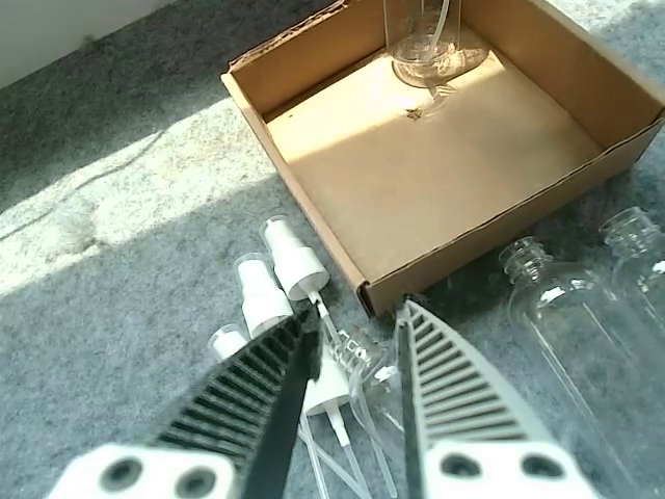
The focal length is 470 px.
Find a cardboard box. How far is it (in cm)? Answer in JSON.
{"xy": [436, 176], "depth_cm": 24.7}
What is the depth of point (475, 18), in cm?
27.4
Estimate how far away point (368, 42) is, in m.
0.287
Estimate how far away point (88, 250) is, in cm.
27.9
